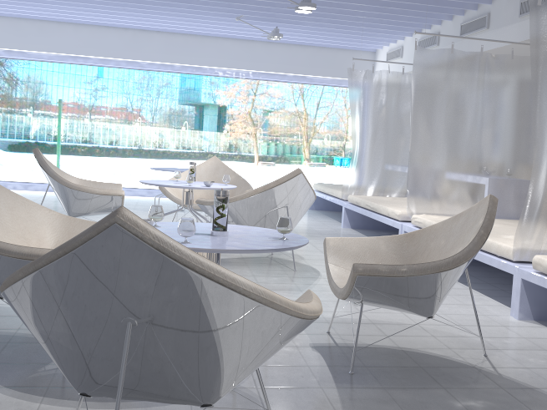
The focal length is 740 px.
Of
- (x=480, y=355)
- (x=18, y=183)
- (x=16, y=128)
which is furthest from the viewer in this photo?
(x=16, y=128)

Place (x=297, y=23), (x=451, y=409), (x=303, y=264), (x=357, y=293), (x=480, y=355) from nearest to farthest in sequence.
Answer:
(x=451, y=409), (x=357, y=293), (x=480, y=355), (x=303, y=264), (x=297, y=23)

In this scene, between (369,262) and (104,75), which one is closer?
(369,262)

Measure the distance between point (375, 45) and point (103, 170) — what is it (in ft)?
16.6

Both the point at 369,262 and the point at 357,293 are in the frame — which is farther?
the point at 369,262

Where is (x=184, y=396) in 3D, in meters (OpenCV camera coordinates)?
(-0.23, 0.50, 1.98)

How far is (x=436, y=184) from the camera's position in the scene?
6465 millimetres

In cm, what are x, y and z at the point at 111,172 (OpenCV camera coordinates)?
(-274, -56, 1274)

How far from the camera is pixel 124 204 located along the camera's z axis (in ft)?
32.3

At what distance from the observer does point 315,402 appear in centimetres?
270

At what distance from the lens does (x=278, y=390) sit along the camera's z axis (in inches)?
111

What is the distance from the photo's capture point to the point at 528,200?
170 inches

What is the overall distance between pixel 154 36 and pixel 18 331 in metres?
8.07

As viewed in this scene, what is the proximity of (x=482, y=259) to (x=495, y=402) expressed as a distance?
6.86 feet

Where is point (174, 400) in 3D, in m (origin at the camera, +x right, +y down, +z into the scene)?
(-0.26, 0.52, 2.00)

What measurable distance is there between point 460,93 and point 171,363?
16.8 feet

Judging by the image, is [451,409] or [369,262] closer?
[451,409]

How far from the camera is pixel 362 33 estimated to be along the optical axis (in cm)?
987

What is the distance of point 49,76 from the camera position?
12452 millimetres

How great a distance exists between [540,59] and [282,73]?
284 inches

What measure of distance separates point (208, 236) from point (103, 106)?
10.1m

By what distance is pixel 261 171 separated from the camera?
13.1 meters

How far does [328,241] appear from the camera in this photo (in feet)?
12.2
